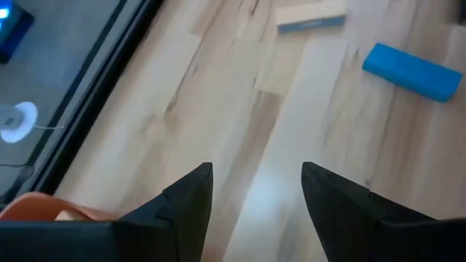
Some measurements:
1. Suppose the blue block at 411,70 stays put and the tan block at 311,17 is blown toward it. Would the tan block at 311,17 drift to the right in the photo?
yes
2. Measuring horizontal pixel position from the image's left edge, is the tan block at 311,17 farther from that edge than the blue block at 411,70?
no
